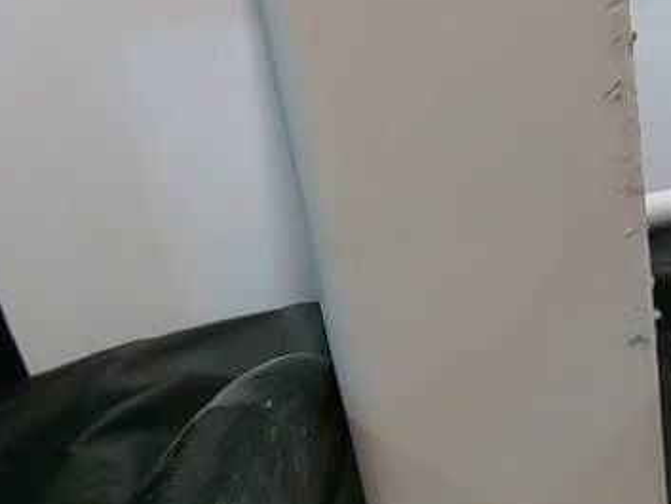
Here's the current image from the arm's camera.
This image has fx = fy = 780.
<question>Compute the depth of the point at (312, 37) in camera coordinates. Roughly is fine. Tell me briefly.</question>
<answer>Along the camera's viewing axis, the point at (312, 37) is 8 centimetres out.</answer>
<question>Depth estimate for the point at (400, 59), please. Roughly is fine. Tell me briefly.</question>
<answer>The depth of the point at (400, 59) is 8 centimetres.</answer>
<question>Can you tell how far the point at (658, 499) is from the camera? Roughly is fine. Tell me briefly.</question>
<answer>In this image, the depth of the point at (658, 499) is roughly 9 centimetres.</answer>
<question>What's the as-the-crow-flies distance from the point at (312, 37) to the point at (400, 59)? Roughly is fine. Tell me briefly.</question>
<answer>The estimated distance from the point at (400, 59) to the point at (312, 37) is 1 centimetre.</answer>
